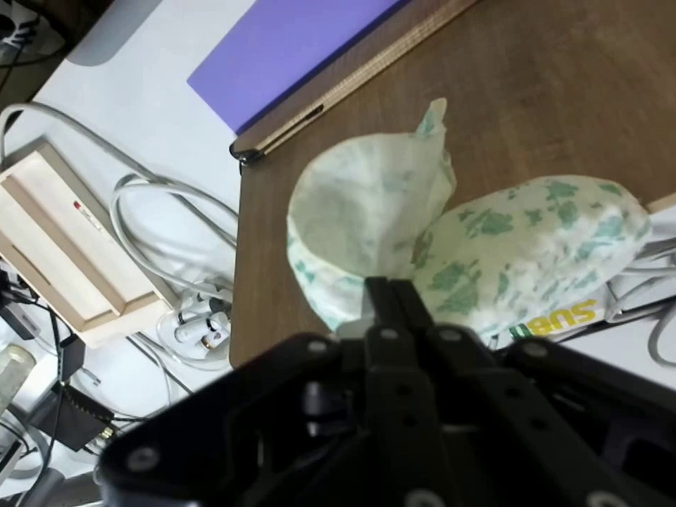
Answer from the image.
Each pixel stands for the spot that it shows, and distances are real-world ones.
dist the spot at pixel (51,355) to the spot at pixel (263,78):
27.1 in
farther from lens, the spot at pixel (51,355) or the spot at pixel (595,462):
the spot at pixel (51,355)
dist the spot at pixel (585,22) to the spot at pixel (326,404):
12.6 in
